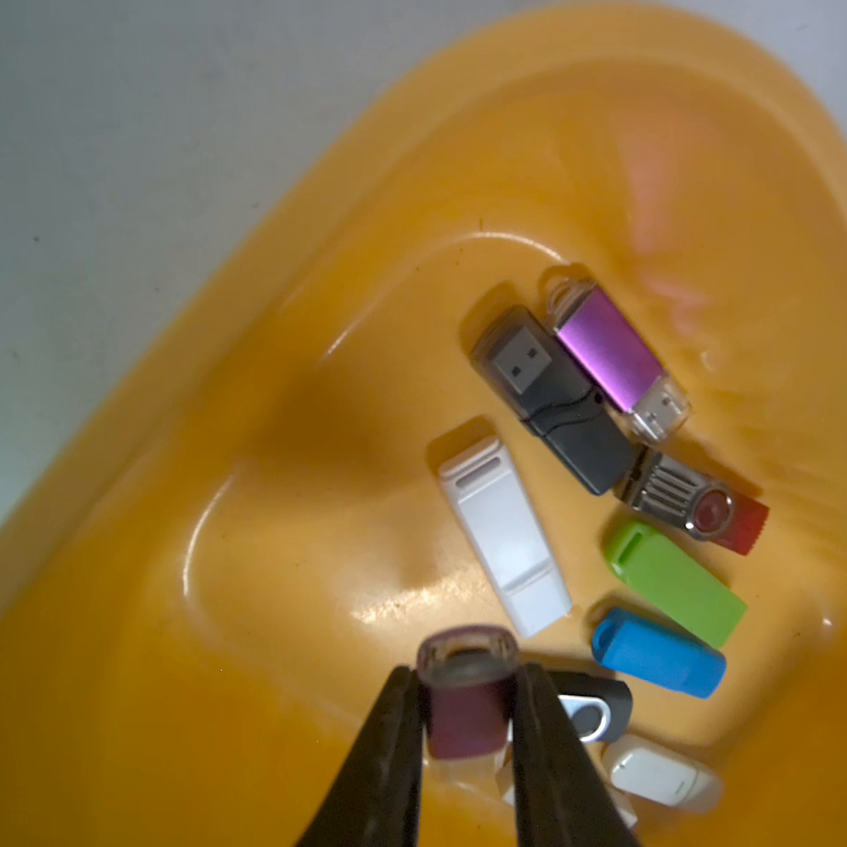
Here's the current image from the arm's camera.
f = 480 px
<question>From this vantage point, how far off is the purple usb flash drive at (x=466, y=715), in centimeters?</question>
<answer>Approx. 8.7 cm.</answer>
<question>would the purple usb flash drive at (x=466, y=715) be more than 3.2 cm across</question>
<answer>No.</answer>
